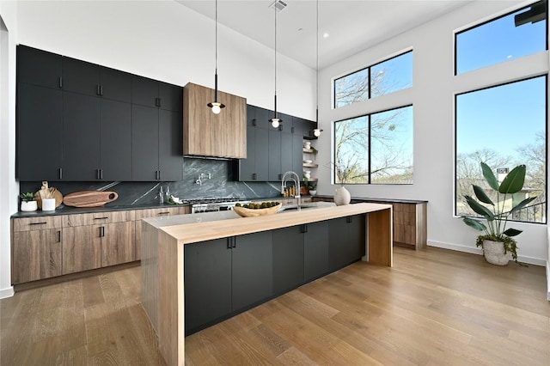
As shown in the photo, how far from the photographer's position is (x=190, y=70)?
439cm

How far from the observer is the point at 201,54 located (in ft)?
14.9

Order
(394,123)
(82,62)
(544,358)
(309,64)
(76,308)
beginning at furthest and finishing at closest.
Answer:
(309,64)
(394,123)
(82,62)
(76,308)
(544,358)

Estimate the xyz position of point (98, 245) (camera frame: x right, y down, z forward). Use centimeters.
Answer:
(-223, 79, 307)

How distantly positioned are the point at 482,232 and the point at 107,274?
5602mm

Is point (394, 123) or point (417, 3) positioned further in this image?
point (394, 123)

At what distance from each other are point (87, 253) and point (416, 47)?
6.38m

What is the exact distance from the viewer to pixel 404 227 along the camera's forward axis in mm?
4414

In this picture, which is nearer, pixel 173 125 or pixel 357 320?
pixel 357 320

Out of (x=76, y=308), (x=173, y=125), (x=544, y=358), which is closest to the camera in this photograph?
(x=544, y=358)

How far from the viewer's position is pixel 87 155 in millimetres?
3244

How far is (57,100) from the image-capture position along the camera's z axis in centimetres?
302

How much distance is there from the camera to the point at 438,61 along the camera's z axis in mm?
4426

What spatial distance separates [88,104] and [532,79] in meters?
6.30

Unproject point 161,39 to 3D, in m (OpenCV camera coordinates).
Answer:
(-1.88, -2.39, 4.05)

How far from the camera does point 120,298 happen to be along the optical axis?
249 cm

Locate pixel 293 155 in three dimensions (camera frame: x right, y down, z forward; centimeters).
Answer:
(44, -65, 584)

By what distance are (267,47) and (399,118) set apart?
330cm

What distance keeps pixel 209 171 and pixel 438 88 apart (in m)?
4.51

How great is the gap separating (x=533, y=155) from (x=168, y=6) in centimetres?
613

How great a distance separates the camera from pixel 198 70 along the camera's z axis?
4.49m

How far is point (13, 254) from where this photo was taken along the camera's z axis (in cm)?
258

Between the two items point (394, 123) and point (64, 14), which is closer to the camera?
point (64, 14)
